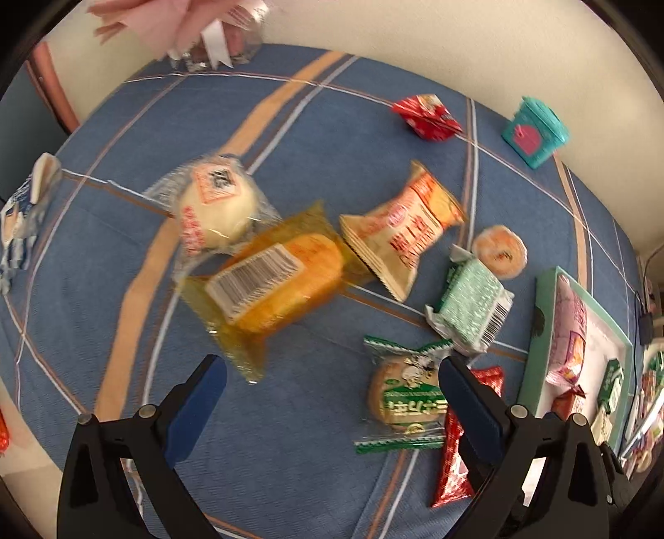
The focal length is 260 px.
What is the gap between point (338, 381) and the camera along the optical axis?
0.512 feet

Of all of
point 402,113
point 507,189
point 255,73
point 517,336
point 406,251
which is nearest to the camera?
point 406,251

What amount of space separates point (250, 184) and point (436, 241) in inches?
5.81

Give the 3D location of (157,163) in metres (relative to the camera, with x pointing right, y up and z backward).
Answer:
(-0.174, 0.122, -0.190)

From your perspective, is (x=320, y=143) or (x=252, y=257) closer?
(x=252, y=257)

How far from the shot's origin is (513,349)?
17.3cm

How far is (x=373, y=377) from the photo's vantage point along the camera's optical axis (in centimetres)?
15.1

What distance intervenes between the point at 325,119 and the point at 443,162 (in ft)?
0.42

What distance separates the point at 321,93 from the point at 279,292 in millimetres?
251

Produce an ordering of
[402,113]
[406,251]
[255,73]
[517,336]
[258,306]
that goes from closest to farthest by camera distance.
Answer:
[258,306] < [406,251] < [517,336] < [402,113] < [255,73]

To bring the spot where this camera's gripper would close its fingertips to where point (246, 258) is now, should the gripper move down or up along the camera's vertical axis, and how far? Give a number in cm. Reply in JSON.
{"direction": "up", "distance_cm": 4.9}

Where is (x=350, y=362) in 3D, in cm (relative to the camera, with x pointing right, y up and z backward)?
(1.3, -5.1, -16.1)

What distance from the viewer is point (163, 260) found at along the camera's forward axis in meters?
0.17

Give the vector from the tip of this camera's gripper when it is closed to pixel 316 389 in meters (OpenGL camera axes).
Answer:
(-0.009, -0.032, -0.023)

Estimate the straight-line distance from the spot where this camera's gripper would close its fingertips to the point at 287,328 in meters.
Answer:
0.04

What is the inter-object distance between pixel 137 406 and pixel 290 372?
4.88 inches

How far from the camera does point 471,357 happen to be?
15.9 cm

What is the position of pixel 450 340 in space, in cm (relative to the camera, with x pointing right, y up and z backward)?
(8.3, -3.8, -15.9)

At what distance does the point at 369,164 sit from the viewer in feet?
0.68

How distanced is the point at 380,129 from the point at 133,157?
0.27 m

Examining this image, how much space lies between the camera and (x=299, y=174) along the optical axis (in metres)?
0.20

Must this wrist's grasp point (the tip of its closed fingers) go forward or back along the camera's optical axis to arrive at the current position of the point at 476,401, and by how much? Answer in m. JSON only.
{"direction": "back", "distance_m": 0.060}

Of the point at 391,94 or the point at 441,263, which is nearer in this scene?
the point at 441,263

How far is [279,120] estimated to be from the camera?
8.49 inches

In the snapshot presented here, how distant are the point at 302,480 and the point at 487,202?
0.29 m

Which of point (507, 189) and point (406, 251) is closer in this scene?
point (406, 251)

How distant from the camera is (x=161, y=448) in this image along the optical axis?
4.9 cm
